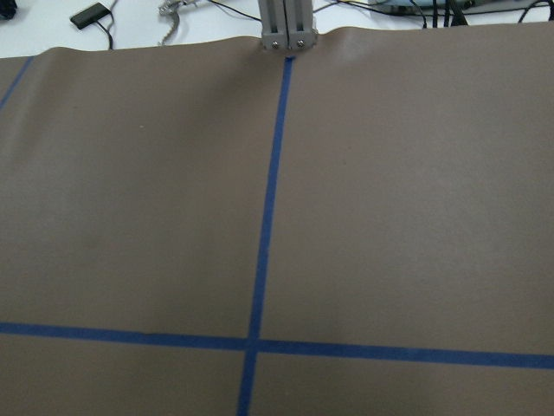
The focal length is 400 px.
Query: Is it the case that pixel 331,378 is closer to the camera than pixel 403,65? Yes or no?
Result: Yes.
